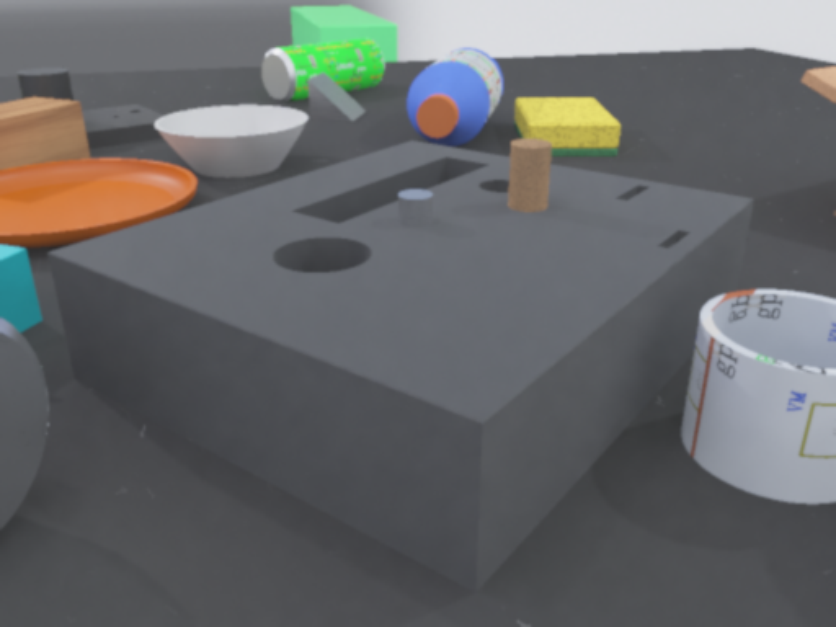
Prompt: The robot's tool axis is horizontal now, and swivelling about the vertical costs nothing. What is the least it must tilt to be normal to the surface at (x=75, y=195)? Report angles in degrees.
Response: 90

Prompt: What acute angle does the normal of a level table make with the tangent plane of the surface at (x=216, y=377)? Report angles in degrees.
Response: 0

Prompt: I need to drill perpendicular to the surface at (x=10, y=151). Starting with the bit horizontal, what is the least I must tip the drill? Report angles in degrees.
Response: 0

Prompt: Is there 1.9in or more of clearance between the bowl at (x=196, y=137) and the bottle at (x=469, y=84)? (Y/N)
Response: Y

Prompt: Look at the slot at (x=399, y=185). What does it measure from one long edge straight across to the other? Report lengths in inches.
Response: 1.0

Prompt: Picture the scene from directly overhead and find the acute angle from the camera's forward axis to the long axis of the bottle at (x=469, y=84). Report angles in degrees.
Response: 12

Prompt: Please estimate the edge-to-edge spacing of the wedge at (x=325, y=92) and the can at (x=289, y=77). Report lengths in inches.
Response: 1.4

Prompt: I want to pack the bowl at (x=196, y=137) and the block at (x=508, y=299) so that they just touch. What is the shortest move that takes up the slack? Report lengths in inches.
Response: 5.5

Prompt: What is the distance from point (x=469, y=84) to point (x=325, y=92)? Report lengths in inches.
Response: 7.1

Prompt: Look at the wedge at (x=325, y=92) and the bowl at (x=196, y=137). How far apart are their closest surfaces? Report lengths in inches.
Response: 4.6

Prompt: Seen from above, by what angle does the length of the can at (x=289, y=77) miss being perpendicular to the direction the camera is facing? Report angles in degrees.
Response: 48

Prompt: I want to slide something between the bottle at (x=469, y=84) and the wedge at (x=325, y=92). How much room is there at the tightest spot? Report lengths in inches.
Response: 3.0

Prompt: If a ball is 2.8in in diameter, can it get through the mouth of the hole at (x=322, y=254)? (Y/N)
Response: N

